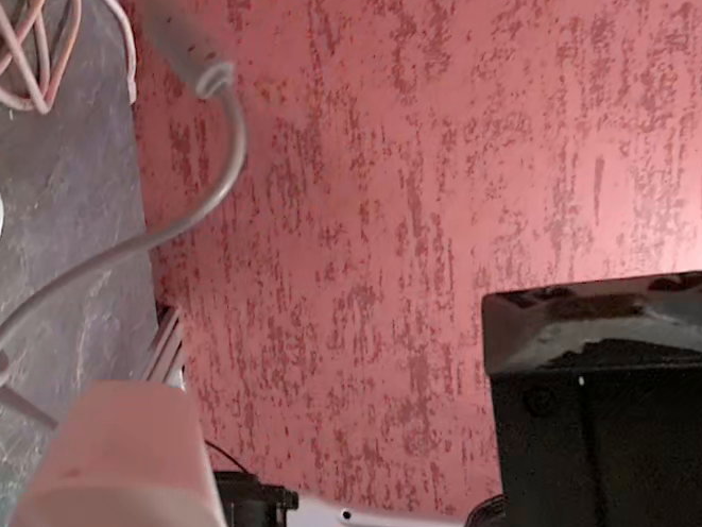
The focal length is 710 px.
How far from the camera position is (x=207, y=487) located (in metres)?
0.09

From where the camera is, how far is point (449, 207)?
0.82m

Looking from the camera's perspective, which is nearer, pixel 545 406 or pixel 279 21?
pixel 545 406

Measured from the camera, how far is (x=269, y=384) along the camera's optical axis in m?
0.89

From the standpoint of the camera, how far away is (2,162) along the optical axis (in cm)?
41.2

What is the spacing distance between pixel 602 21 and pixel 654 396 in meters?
0.62

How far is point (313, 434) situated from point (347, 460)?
0.05 metres

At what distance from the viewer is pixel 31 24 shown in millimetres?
433

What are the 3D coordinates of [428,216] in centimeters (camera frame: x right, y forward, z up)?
(7.1, 82.2, 4.8)

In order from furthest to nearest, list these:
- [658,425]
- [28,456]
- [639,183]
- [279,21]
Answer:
[639,183] → [279,21] → [28,456] → [658,425]

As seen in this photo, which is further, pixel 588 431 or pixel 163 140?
pixel 163 140

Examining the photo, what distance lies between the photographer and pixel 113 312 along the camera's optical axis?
621mm

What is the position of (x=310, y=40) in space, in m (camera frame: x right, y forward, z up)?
(-0.044, 0.758, 0.216)

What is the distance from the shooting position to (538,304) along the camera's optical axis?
0.19 meters

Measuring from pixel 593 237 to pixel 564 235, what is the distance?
25mm

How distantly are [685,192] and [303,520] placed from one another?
0.50 m

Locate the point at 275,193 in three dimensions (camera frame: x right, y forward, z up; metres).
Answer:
(-0.086, 0.810, 0.072)

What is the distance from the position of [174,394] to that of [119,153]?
0.57 m

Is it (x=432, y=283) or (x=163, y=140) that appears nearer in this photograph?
(x=163, y=140)

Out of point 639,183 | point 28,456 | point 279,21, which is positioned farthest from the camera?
point 639,183

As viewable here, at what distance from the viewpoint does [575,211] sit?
823 millimetres

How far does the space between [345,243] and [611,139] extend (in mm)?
264

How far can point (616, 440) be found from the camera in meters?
0.22
